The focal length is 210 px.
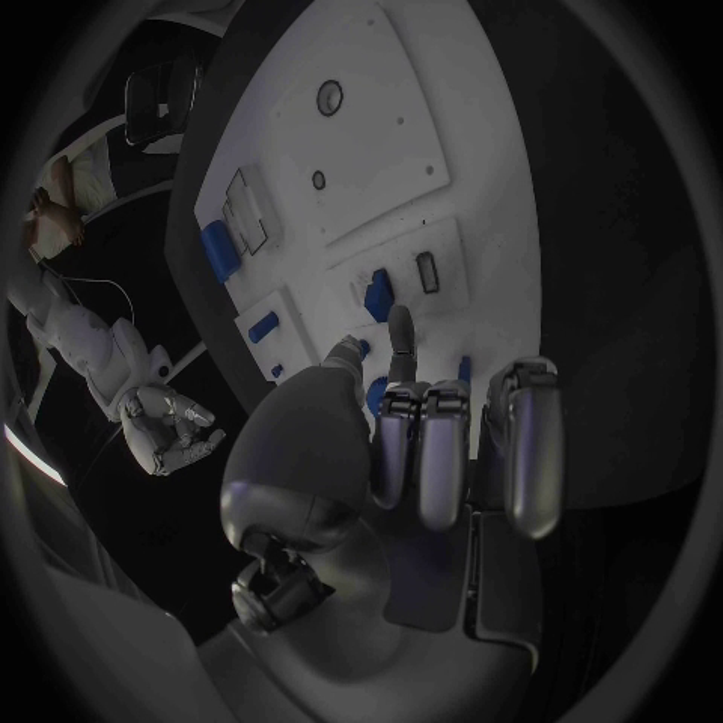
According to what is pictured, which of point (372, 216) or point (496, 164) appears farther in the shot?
point (372, 216)

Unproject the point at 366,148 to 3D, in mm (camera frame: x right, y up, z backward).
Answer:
(1, 114, -108)

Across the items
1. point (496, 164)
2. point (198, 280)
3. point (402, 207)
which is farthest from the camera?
point (198, 280)

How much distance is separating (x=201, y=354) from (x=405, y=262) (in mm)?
1254

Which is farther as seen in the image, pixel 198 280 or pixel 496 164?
pixel 198 280

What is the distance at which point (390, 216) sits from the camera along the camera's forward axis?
134mm

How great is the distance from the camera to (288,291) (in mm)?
220

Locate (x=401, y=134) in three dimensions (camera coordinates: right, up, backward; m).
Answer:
(0.023, 0.113, -0.095)

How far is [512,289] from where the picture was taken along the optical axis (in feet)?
0.385

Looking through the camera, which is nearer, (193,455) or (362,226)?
(362,226)

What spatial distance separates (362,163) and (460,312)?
4.42 inches

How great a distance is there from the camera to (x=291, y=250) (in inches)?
7.51

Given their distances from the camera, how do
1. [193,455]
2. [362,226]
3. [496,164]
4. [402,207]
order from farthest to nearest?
1. [193,455]
2. [362,226]
3. [402,207]
4. [496,164]

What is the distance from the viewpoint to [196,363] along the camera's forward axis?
902mm

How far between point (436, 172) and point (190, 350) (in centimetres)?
128.8

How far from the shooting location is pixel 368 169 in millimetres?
116

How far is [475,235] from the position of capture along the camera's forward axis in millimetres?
114

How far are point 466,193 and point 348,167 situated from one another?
0.266 feet

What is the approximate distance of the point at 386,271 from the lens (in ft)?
0.491

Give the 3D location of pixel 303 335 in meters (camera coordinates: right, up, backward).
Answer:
(-0.072, 0.026, -0.234)

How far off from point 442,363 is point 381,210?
0.113 meters

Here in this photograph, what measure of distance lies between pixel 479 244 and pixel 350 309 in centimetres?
11.5

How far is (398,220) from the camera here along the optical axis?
13.4cm
